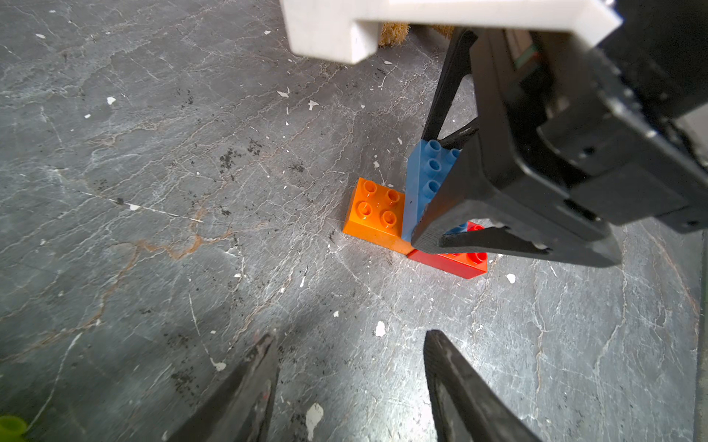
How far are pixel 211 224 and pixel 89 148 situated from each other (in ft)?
0.276

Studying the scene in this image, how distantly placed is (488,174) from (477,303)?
13.4 cm

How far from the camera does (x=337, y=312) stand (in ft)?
0.471

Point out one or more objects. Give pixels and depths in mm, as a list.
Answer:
- table (153, 192): 146 mm

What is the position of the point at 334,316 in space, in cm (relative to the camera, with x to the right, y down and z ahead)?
(-1.1, 5.7, 14.2)

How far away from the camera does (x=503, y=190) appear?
66mm

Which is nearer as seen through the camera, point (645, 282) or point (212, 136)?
point (212, 136)

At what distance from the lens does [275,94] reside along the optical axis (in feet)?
0.677

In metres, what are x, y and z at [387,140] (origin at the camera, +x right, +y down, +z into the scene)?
(0.030, -0.058, 0.218)

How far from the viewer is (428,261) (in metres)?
0.168

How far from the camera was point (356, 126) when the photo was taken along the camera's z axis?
21.6 cm

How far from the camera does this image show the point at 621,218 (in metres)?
0.070

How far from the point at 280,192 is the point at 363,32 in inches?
4.47

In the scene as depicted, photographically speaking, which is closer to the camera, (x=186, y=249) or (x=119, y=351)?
(x=119, y=351)

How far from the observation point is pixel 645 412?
16.8cm

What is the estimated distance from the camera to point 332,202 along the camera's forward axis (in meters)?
0.175

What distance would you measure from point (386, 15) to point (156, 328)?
0.153 metres

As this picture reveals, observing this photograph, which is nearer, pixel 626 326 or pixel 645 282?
pixel 626 326
